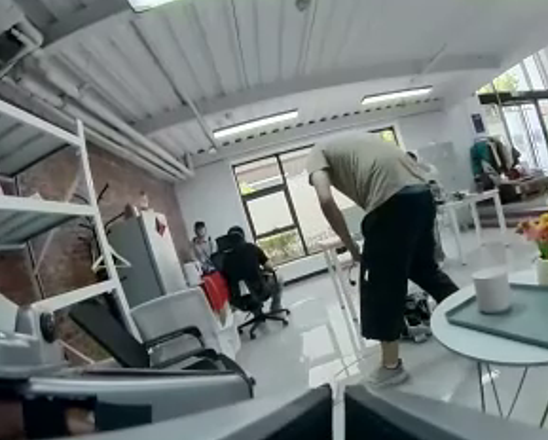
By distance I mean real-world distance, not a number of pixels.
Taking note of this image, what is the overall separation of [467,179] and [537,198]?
1.29 metres

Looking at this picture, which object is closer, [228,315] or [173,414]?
[173,414]

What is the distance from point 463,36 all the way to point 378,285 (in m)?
3.79

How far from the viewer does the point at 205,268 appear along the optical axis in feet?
12.82

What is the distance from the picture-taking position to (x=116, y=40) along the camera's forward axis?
2.11m

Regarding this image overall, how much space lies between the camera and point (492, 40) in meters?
3.02

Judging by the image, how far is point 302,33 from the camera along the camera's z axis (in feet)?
8.75

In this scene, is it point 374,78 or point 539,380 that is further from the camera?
point 374,78

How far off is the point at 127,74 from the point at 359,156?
2532 millimetres

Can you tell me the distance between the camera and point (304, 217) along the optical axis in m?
4.66

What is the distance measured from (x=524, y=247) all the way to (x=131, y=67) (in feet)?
14.88

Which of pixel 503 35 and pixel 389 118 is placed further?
pixel 389 118

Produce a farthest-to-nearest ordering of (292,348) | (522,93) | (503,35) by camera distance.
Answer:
(522,93)
(503,35)
(292,348)

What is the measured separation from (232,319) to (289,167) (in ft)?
8.22

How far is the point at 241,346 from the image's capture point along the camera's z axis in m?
2.79

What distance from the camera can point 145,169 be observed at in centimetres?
421.4

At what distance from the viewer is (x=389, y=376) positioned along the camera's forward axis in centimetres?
138.7

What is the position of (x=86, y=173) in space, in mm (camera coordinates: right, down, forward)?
(-1112, -283, 1605)

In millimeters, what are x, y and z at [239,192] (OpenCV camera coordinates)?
(-561, -451, 4751)

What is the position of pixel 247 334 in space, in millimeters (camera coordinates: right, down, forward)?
(-325, 1276, 3087)

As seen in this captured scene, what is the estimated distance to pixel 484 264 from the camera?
2.53 meters

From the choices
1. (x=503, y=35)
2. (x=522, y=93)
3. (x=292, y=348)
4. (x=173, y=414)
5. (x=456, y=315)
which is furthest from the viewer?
(x=522, y=93)

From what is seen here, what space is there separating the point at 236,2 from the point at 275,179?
9.354 ft
